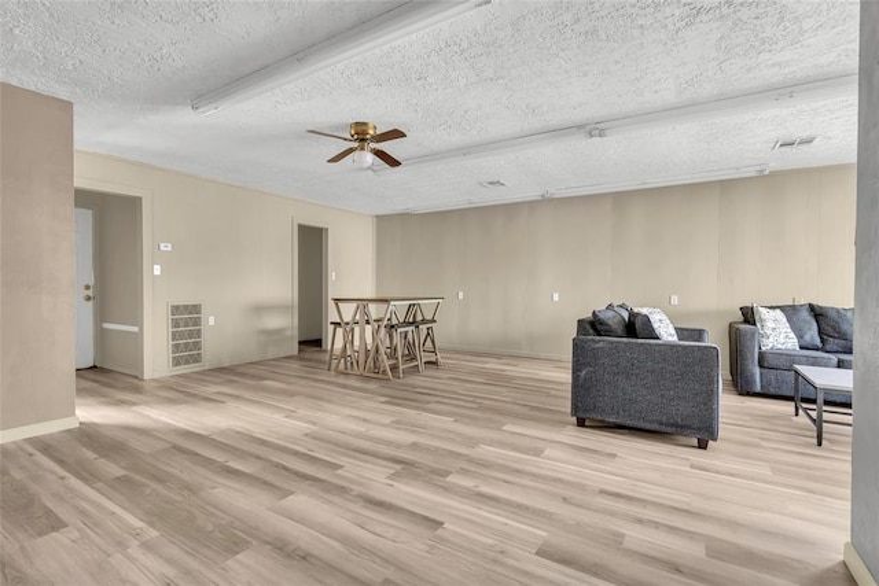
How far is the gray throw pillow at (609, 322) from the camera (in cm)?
318.6
